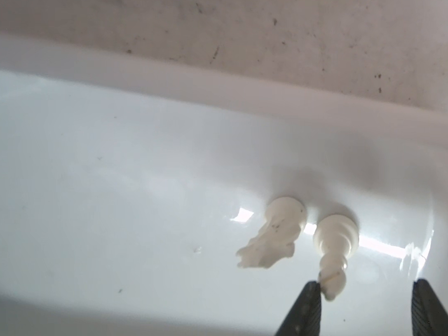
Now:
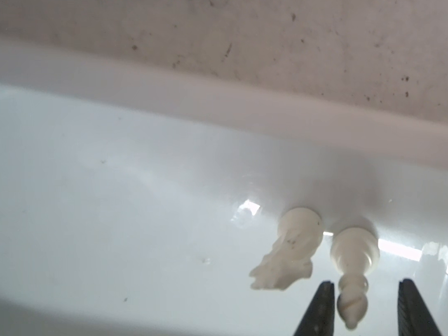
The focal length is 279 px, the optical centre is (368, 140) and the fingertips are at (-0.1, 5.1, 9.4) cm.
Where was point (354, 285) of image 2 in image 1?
[333, 263]
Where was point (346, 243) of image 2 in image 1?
[327, 228]
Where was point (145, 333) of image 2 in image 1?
[139, 323]
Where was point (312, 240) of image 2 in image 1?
[295, 225]
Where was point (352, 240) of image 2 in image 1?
[333, 225]
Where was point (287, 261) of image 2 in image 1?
[271, 242]
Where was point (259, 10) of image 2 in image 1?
[243, 15]
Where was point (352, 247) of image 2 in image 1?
[333, 231]
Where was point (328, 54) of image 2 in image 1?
[307, 55]
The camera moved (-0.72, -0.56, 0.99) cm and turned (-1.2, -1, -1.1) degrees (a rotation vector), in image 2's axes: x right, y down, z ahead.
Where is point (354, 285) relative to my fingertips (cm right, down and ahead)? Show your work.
Same point in image 1: (333, 263)
Lens distortion: small
With the camera's turn undone = (333, 263) rotated by (1.2, 1, 1.1) degrees = (336, 255)
Parallax in y = 255 - 285 = -30 px
Pixels from centre = 255 - 140 = 115 px
Depth = (focal length * move down - pixels from centre * move ahead) / parallax = (279 * (-0.56) - 115 * 0.99) / (-30) = (-156.24 - 113.85) / (-30) = -270.09 / (-30) = 9.0 cm
Right of the camera: about -0.5 cm
Down from the camera: about 4.4 cm
From the fingertips = (right, down, depth) - fingertips = (-0.5, 4.4, 9.0) - (-0.1, 5.1, 9.4) = (-0.4, -0.7, -0.4) cm
Between the fingers? yes
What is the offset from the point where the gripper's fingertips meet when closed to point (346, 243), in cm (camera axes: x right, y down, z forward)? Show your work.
Same point in image 1: (327, 228)
Lens distortion: small
With the camera's turn undone = (327, 228) rotated by (1.2, 1, 1.1) degrees = (331, 221)
Parallax in y = 221 - 243 = -22 px
Pixels from centre = 221 - 140 = 81 px
Depth = (focal length * move down - pixels from centre * move ahead) / parallax = (279 * (-0.56) - 81 * 0.99) / (-22) = (-156.24 - 80.19) / (-22) = -236.43 / (-22) = 10.7 cm
Right of the camera: about -0.8 cm
Down from the camera: about 3.7 cm
From the fingertips = (right, down, depth) - fingertips = (-0.8, 3.7, 10.7) - (-0.1, 5.1, 9.4) = (-0.7, -1.4, 1.3) cm
Between the fingers? no
